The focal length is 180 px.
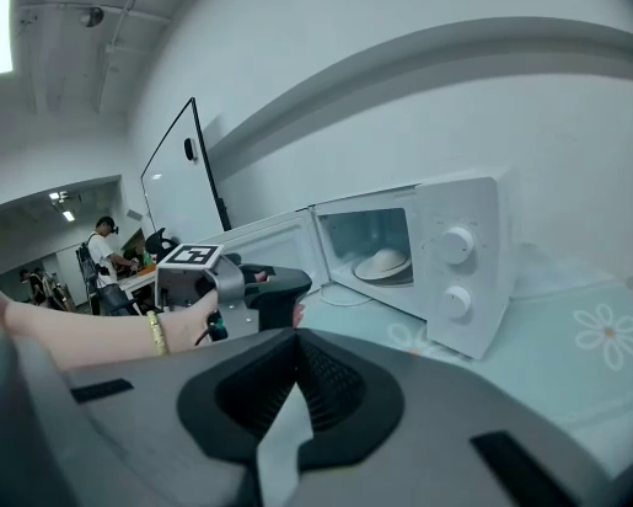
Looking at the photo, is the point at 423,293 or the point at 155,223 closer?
the point at 423,293

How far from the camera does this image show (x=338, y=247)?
58.5cm

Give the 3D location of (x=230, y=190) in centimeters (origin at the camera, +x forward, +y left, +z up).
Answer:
(112.2, 57.9, 42.4)

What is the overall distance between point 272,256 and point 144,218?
270.9 cm

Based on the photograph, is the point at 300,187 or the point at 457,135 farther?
the point at 300,187

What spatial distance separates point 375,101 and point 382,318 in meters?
0.78

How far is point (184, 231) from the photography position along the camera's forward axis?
1057mm

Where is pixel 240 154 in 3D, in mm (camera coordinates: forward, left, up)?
(974, 459, 603)

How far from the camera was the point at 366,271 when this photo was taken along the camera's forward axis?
1.585 feet

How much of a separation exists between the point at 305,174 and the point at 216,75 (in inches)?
31.41

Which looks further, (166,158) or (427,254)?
(166,158)

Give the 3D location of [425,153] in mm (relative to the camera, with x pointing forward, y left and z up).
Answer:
(612, -433, 372)

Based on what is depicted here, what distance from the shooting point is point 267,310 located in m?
0.23

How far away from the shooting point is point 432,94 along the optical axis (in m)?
0.51

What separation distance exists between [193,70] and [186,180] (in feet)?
2.62

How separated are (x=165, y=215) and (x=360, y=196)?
1503 mm

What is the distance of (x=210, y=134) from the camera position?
33.28 inches

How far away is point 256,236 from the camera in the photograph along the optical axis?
1.544 ft

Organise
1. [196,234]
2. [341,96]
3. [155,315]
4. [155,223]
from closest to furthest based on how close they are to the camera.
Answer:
[155,315], [341,96], [196,234], [155,223]

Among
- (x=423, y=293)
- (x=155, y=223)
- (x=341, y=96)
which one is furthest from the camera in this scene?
(x=155, y=223)

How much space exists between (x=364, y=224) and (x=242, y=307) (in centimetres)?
55.3

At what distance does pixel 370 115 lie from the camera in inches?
25.03

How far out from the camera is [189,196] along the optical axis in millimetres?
897
